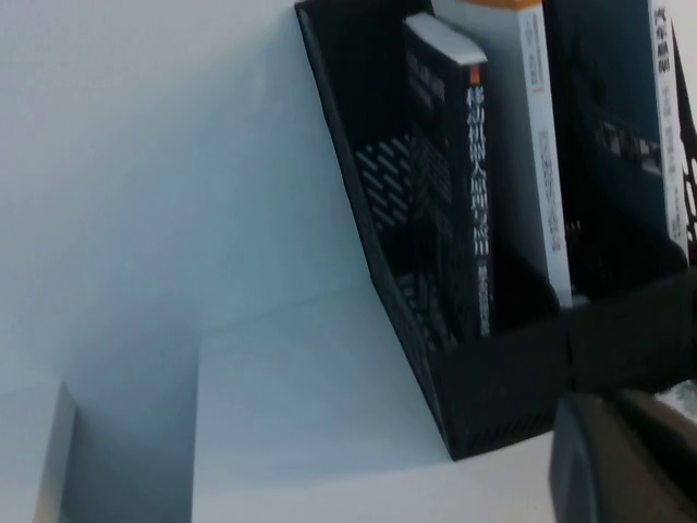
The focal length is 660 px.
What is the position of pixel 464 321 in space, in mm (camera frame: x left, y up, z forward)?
(-76, -33, 418)

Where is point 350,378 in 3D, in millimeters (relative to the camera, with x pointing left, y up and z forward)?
(-4, -83, 501)

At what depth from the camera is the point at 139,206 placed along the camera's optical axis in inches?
21.48

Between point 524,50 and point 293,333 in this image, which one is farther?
point 293,333

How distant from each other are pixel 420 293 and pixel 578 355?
0.584ft

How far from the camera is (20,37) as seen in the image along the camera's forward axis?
1.589 ft

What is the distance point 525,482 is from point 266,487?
0.16 m

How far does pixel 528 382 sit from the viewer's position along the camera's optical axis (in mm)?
391

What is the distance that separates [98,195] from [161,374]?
17.5 centimetres

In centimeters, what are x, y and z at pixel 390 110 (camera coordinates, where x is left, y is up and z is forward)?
(-3.9, 13.5, 55.4)

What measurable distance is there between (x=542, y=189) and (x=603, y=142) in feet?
0.41

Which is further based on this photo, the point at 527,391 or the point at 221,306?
the point at 221,306

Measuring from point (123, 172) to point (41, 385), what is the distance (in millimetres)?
211

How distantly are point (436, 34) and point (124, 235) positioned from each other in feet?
1.00

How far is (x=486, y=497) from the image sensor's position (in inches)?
15.07

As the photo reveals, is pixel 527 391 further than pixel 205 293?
No

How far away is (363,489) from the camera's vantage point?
1.344 feet

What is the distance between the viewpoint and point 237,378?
1.760 ft

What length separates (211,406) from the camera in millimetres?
515

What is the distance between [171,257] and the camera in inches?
22.22

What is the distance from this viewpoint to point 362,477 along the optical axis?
0.42 meters
